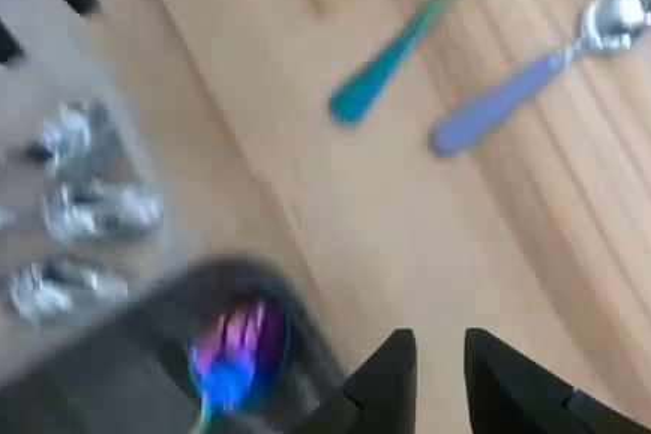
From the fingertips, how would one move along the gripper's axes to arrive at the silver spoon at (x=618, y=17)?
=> right 11.6 centimetres, then up 9.1 centimetres, then forward 21.6 centimetres
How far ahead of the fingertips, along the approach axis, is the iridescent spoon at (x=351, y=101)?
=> approx. 18.6 centimetres
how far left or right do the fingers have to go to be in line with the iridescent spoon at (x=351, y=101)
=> left 3.7 centimetres
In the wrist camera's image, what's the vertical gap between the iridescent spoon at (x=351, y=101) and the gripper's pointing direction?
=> up 4.5 centimetres
